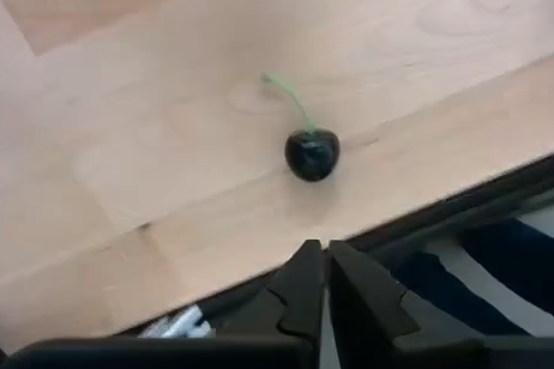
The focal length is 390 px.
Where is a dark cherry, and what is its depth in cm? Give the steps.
Location: (312, 146)
Edge pixels: (285, 155), (338, 155)
Size in pixels = 338 − 285 = 53 px
True size ≈ 2.5 cm
Depth = focal length × true size ÷ size in pixels = 390 × 2.5 ÷ 53 = 18.4 cm
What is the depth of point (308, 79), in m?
0.190
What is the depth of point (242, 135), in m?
0.196
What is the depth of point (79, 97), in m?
0.181
